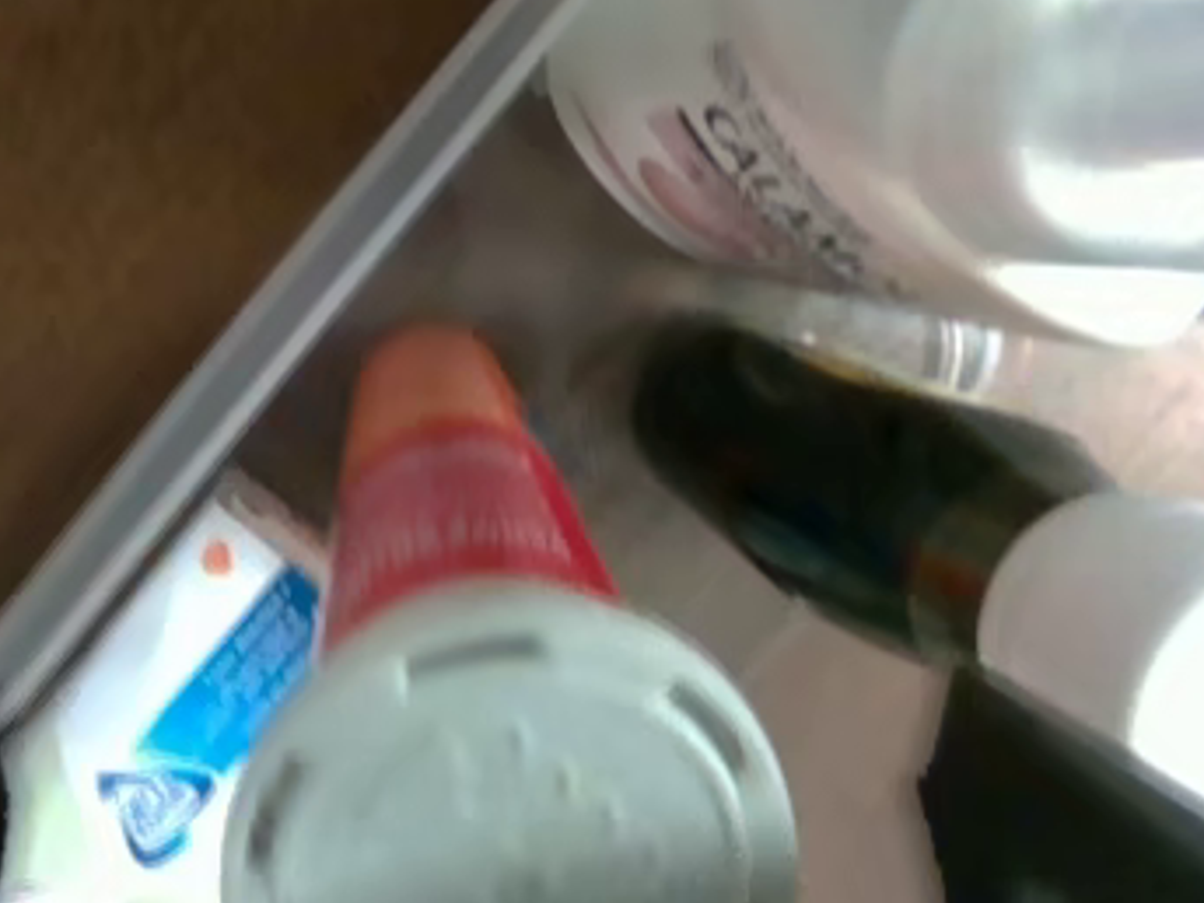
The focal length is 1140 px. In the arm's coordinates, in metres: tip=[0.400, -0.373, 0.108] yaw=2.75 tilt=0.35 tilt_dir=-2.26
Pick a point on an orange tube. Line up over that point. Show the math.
Orange tube: at (446, 477)
Spot straight below the gripper: (465, 732)
Gap right in the picture: about 0.000 m
Gap up in the picture: about 0.019 m
Picture right, in the arm's axes = (cos(yaw), sin(yaw)) = (cos(2.75), sin(2.75)) = (-0.924, 0.382)
Picture up, in the arm's axes = (-sin(yaw), cos(yaw)) = (-0.382, -0.924)
Move = gap right * picture right + gap up * picture up = 0.000 * (-0.924, 0.382) + 0.019 * (-0.382, -0.924) = (-0.007, -0.018) m
New position = tip + move = (0.400, -0.373) + (-0.007, -0.018) = (0.393, -0.391) m
Length of the move = sqrt((-0.007)^2 + (-0.018)^2) = 0.019 m
Lined up before moving (within 0.02 m)? 0.019 < 0.02, so yes
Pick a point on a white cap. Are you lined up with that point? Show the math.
White cap: at (1174, 642)
Spot straight below the gripper: (465, 732)
Gap right in the picture: about 0.061 m
Gap up in the picture: about 0.007 m
Picture right, in the arm's axes = (cos(yaw), sin(yaw)) = (cos(2.75), sin(2.75)) = (-0.924, 0.382)
Picture up, in the arm's axes = (-sin(yaw), cos(yaw)) = (-0.382, -0.924)
Move = gap right * picture right + gap up * picture up = 0.061 * (-0.924, 0.382) + 0.007 * (-0.382, -0.924) = (-0.059, 0.017) m
New position = tip + move = (0.400, -0.373) + (-0.059, 0.017) = (0.341, -0.356) m
Length of the move = sqrt((-0.059)^2 + 0.017^2) = 0.061 m
Lined up (within 0.02 m)? 0.061 >= 0.02, so no
